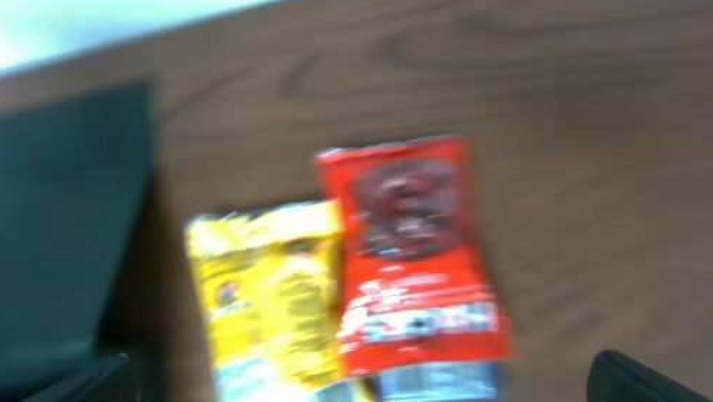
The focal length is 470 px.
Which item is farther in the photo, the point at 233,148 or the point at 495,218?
the point at 233,148

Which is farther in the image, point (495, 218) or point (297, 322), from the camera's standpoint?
point (495, 218)

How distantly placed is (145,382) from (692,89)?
47.0 centimetres

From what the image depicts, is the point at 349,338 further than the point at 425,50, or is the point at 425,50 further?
the point at 425,50

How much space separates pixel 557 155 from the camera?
35.3 cm

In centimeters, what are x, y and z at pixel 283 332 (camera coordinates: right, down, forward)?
(-5.1, 9.2, 31.9)

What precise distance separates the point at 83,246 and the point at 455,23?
0.35 meters

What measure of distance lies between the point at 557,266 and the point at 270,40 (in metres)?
0.31

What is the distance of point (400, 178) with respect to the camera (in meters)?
0.34

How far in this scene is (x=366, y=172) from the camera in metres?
0.35

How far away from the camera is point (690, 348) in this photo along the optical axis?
30.5cm

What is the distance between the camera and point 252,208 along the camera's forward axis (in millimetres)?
383

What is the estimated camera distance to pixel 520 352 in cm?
32.1

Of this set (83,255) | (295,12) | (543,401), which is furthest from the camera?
(295,12)

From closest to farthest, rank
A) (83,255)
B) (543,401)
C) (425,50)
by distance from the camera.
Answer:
(543,401)
(83,255)
(425,50)

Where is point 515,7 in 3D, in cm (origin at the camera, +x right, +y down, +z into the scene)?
(13.2, -16.1, 39.2)

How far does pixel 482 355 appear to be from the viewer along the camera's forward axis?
30.5 centimetres

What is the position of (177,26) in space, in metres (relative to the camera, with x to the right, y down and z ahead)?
(-0.170, -0.166, 0.446)

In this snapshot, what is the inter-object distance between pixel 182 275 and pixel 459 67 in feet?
0.93

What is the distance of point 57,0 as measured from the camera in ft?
1.39

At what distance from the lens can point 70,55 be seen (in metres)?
0.46

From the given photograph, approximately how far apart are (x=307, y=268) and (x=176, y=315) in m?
0.12

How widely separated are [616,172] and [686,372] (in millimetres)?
144
